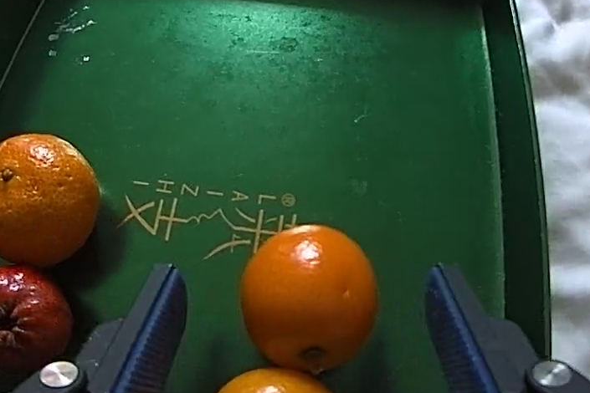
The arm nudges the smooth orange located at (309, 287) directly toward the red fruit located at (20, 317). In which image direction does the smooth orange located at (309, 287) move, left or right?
left
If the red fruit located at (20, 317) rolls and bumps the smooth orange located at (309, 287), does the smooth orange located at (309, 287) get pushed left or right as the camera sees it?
right
